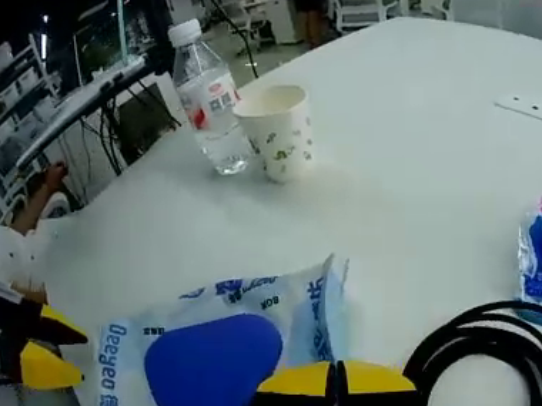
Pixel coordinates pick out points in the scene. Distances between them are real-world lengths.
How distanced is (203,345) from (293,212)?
0.14 metres

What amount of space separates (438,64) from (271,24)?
4.05 metres

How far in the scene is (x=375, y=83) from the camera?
1.409ft

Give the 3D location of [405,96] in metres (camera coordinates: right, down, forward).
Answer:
(0.182, -0.155, 0.374)

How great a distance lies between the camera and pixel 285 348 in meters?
0.15

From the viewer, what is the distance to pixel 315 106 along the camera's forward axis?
41.7 cm

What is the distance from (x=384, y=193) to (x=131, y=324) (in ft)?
0.80

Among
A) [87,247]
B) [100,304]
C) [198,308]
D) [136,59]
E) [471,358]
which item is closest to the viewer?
[471,358]

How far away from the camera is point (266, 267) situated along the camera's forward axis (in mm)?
232

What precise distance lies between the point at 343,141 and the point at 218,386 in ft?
0.90

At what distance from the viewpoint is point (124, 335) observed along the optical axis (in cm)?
20.8

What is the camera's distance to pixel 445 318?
0.506ft

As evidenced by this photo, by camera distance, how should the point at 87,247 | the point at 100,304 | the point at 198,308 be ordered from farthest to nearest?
the point at 87,247 > the point at 100,304 > the point at 198,308

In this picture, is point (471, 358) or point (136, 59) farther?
point (136, 59)

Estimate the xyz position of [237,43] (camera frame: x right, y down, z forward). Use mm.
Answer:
(-595, -2404, 4103)

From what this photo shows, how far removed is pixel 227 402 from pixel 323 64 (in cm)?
58.6

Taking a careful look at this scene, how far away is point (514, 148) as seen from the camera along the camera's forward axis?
24.0 centimetres

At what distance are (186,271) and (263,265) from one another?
0.07 meters

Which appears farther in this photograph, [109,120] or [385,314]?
[109,120]

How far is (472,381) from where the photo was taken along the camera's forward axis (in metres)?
0.12

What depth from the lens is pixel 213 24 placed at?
13.534 ft

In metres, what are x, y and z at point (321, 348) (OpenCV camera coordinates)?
(0.024, 0.075, 0.142)

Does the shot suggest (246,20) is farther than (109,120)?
Yes
